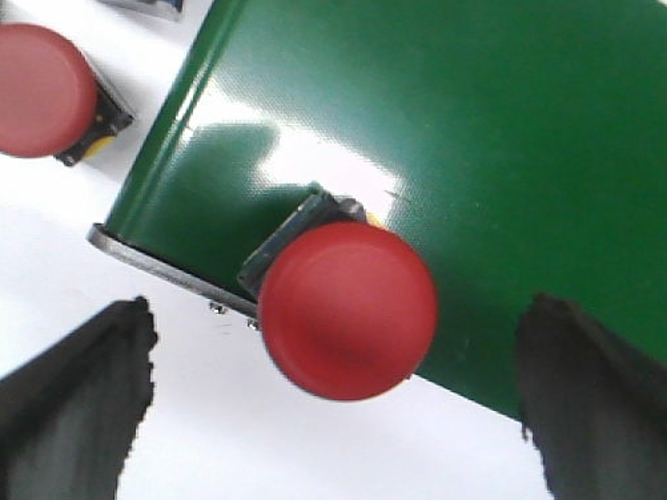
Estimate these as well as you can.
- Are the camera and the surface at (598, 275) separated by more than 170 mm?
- yes
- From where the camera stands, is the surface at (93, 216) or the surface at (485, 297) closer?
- the surface at (485, 297)
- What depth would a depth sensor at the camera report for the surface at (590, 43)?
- 214 mm
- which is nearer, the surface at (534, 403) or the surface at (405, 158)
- the surface at (534, 403)
